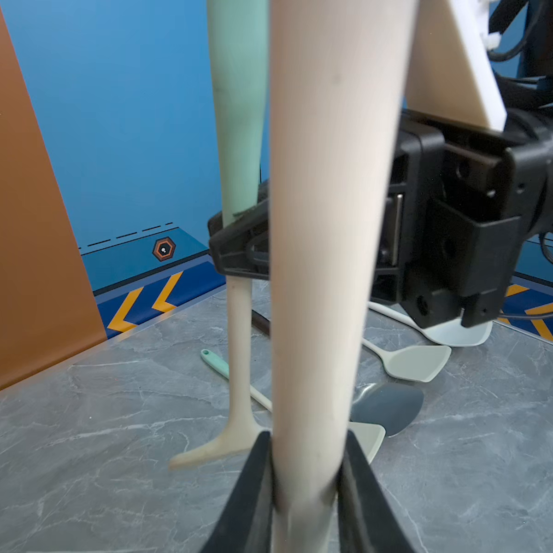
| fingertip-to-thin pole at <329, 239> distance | 2.8 inches |
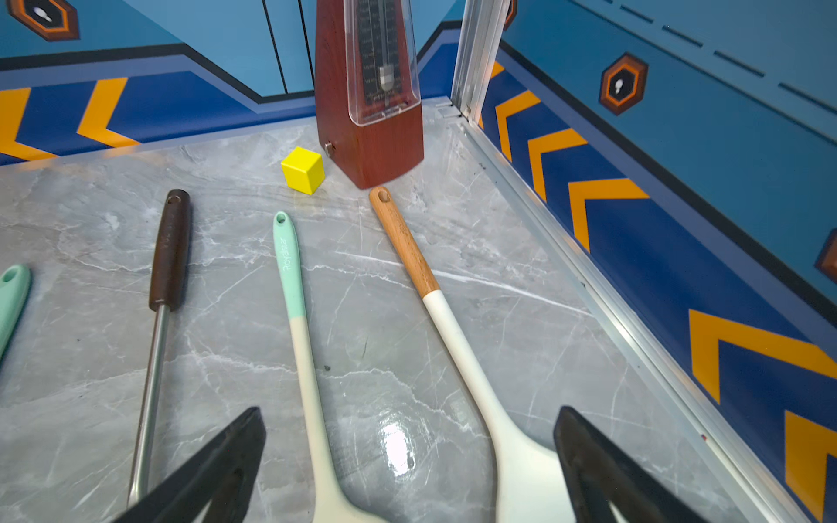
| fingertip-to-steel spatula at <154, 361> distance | 7.9 inches |
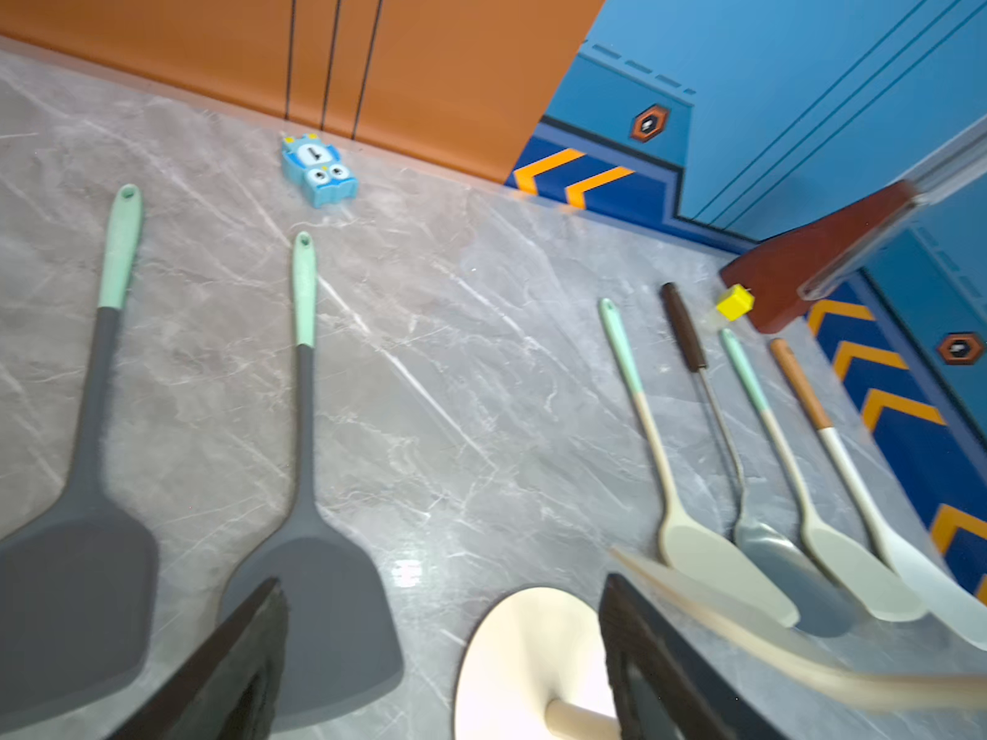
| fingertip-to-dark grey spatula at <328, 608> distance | 6.7 inches |
